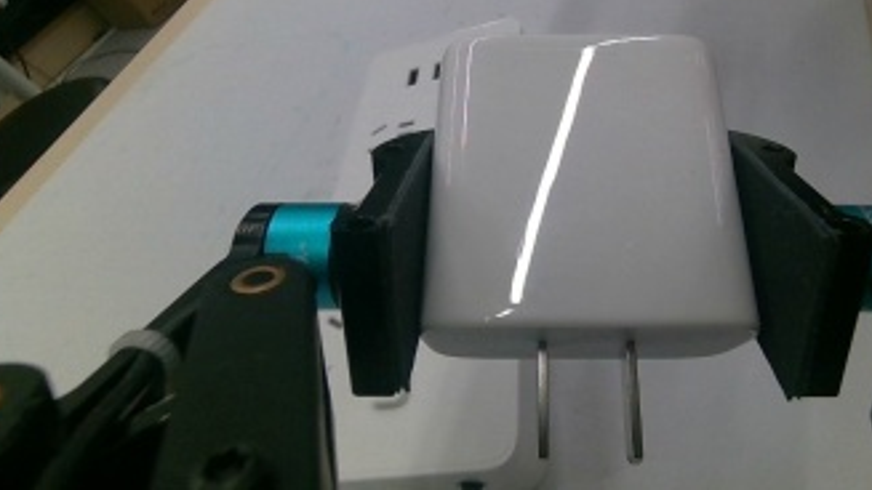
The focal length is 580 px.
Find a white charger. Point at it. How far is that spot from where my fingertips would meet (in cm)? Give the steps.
Where the fingertips would meet: at (575, 208), depth ≈ 11.4 cm
White charger: at (590, 259), depth ≈ 8.9 cm
Forward = object depth - fingertip depth = 8.9 - 11.4 = -2.5 cm
Right of the fingertips ≈ 0.0 cm
Down from the fingertips ≈ 0.6 cm
Straight-line distance = √(forward² + right² + down²) = √((-2.5)² + 0.0² + 0.6²) = 2.6 cm
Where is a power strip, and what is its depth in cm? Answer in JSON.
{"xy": [436, 438], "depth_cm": 17.2}
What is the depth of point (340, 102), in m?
0.35
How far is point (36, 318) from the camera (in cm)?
30.9
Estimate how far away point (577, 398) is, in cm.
19.7
